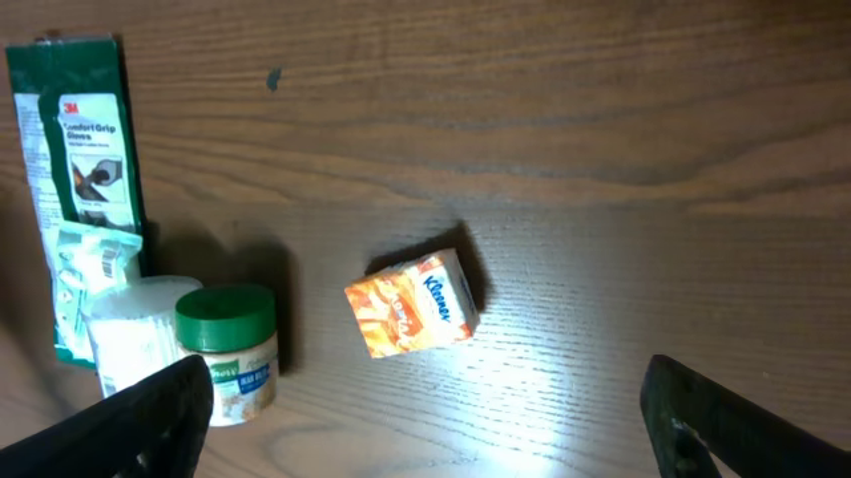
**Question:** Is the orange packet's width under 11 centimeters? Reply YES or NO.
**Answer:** YES

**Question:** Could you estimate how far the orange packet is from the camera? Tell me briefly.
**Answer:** Depth: 25.5 centimeters.

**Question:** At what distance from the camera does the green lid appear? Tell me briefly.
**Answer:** Around 28.4 centimeters.

